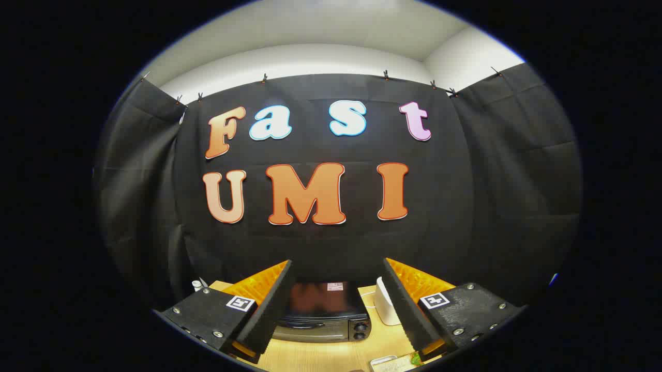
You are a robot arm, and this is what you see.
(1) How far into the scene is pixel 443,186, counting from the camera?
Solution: About 75.4 centimetres.
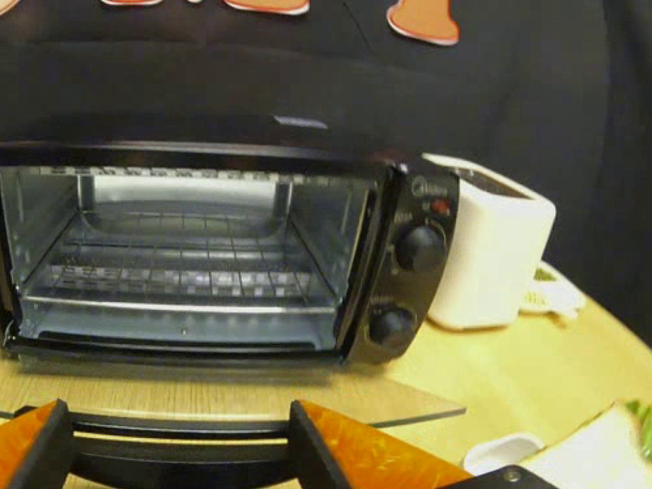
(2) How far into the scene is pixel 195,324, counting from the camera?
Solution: About 30.1 centimetres.
